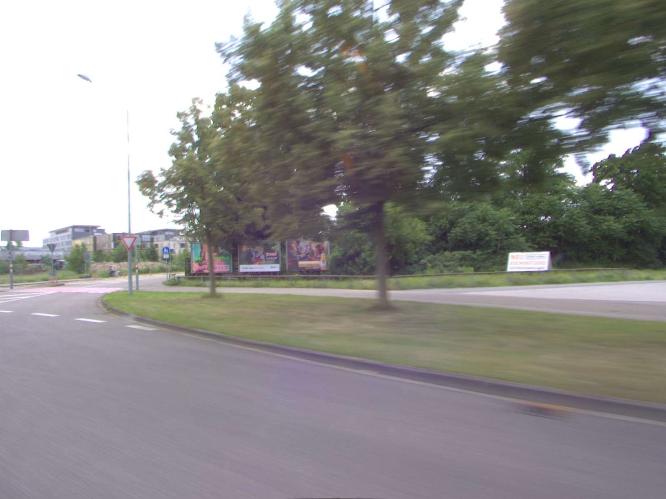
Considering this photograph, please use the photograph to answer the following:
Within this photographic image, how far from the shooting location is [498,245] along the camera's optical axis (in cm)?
3673

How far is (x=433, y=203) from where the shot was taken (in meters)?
9.12

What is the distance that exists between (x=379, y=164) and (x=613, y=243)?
41959 mm

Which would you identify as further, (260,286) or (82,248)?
(82,248)

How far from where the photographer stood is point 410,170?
904 cm

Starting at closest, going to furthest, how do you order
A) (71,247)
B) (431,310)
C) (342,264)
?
(431,310), (342,264), (71,247)

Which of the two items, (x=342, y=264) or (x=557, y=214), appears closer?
(x=342, y=264)

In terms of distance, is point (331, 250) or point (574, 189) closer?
point (331, 250)

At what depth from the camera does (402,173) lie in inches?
356

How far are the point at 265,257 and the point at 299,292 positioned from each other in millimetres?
14680

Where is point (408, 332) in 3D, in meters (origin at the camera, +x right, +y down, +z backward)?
(1.70, 1.80, -9.22)

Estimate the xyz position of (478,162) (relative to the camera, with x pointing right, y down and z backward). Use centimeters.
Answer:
(404, -233, -1140)

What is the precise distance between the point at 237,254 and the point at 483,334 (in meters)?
32.6

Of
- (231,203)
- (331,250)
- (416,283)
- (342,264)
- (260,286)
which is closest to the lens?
(231,203)

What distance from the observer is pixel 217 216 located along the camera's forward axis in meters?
16.9

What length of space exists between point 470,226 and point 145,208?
26.4 m

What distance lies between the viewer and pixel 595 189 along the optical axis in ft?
130

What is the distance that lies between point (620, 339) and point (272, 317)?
325 inches

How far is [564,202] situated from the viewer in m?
38.9

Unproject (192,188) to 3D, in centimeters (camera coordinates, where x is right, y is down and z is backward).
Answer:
(-577, -241, -1686)

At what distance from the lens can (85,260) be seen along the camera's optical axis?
6522cm

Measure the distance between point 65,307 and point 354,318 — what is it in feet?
36.0

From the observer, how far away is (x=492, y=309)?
13.2m
